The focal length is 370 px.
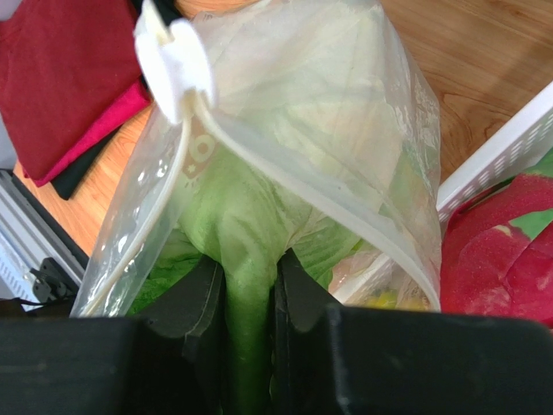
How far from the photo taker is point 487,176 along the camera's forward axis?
0.756ft

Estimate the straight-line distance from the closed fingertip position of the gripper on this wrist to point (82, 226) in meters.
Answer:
0.420

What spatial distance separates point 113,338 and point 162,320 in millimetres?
43

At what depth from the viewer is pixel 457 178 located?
21.5cm

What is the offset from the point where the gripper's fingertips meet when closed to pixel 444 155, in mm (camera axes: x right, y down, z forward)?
(141, -57, 146)

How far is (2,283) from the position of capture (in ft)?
1.888

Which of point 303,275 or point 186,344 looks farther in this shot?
point 303,275

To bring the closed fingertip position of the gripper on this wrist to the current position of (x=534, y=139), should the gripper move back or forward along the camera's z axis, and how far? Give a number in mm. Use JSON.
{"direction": "forward", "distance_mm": 86}

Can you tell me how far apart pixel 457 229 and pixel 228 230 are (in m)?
0.186

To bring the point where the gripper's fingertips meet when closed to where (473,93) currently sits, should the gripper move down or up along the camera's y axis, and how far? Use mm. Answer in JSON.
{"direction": "up", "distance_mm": 101}

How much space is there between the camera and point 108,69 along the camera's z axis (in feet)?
1.276

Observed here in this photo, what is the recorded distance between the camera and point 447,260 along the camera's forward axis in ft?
0.763

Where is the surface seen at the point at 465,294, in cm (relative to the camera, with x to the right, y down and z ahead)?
(10.6, 4.9, 21.7)

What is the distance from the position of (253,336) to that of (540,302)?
17.1 centimetres

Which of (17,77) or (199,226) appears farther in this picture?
(17,77)

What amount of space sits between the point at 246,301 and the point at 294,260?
26 mm

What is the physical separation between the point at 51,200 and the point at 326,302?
1.778 feet

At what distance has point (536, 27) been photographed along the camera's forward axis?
0.267 metres

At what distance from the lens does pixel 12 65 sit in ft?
1.472

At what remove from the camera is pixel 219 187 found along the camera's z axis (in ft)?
0.350

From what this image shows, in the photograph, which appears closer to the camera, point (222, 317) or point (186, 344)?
point (186, 344)

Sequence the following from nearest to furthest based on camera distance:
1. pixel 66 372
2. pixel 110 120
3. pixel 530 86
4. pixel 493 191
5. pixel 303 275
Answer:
pixel 66 372 < pixel 303 275 < pixel 493 191 < pixel 530 86 < pixel 110 120

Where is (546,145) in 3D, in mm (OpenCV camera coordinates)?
(177, -41, 257)

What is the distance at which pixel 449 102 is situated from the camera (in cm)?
29.2

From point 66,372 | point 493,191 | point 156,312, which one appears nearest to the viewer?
point 66,372

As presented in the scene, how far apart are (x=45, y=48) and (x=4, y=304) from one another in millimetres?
309

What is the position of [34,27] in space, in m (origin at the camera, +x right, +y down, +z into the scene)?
(-0.300, -0.222, 0.433)
